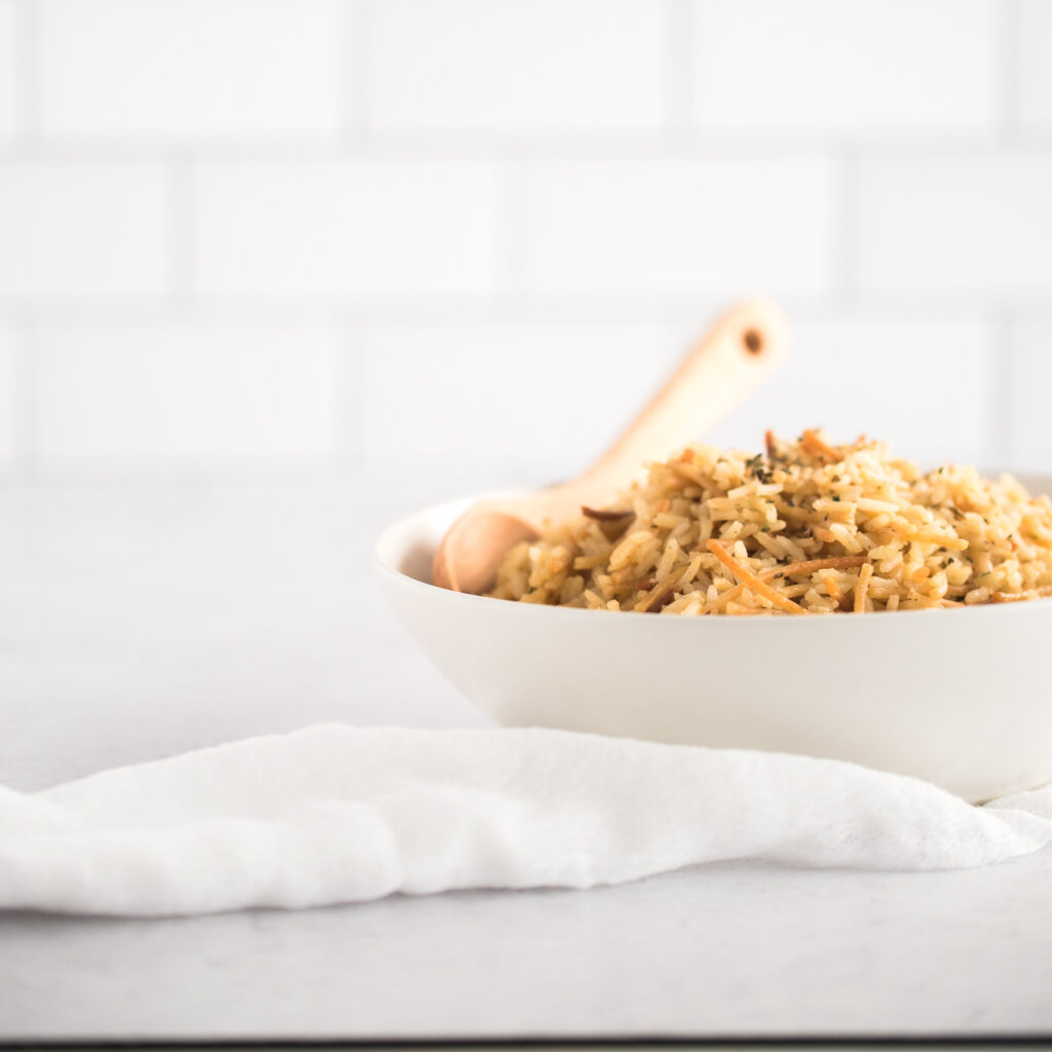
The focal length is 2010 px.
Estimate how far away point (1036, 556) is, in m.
0.627
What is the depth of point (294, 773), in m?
0.595
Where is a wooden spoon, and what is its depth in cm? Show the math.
Pixel: (627, 455)
Edge pixels: (435, 581), (785, 323)
Apparent size = sqrt((785 - 435)^2 + (581 - 323)^2) = 435 px
Actual size ≈ 15.0 cm
Distance = focal length * actual size / apparent size = 2010 * 15.0 / 435 = 69.3 cm
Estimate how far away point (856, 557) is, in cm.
60.6
